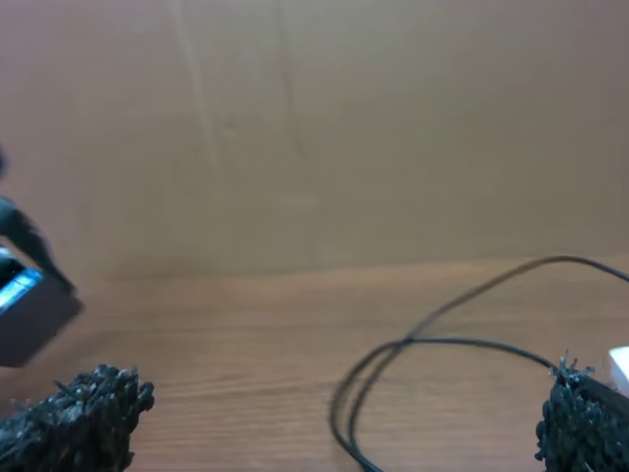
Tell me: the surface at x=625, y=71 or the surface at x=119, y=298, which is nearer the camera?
The surface at x=625, y=71.
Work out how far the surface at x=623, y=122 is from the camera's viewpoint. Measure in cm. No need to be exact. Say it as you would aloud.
Fifty centimetres.
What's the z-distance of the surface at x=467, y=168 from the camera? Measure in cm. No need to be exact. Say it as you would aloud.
Fifty-seven centimetres.
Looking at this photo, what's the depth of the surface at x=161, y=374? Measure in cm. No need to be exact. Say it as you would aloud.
Forty-eight centimetres.
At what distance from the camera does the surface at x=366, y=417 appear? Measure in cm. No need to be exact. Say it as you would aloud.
Thirty-seven centimetres.
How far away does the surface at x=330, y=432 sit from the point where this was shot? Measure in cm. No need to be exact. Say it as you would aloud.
Thirty-six centimetres.
